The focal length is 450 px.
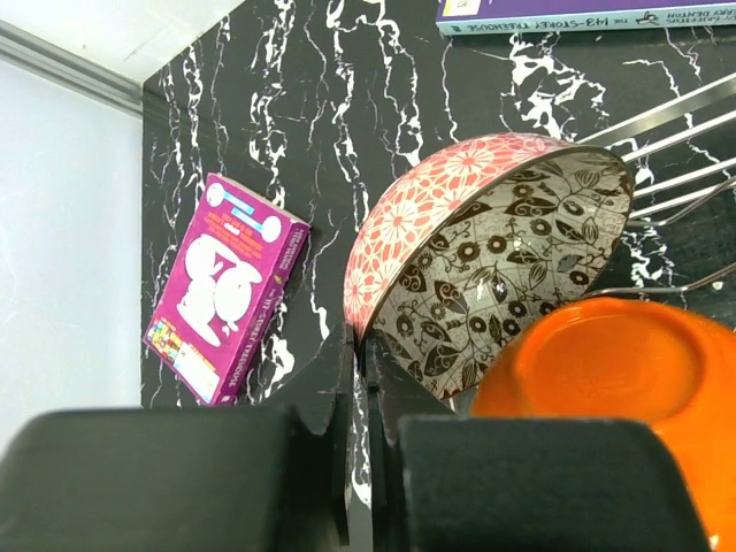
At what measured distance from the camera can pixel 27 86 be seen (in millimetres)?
518

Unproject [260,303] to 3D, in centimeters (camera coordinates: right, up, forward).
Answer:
(-9.8, -2.0, 40.3)

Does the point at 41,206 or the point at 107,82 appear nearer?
the point at 41,206

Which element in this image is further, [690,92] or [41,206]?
[41,206]

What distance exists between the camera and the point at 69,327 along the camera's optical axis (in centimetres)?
50.0

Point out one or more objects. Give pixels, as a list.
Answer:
- orange bowl [621,368]

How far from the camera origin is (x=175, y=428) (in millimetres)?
33

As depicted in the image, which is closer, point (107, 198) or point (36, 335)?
point (36, 335)

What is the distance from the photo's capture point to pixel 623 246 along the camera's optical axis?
263 millimetres

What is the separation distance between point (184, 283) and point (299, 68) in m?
0.246

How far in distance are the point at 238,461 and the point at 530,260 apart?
0.196 m

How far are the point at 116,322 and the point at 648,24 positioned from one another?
1.928 feet

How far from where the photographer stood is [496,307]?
21.4cm

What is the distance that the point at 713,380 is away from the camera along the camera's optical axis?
0.123 meters

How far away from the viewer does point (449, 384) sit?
204 millimetres

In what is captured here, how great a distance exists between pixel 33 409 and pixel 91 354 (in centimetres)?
7.8

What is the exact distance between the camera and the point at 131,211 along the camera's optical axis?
0.590 metres

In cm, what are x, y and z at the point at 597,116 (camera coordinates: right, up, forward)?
(14.4, 10.3, 28.1)
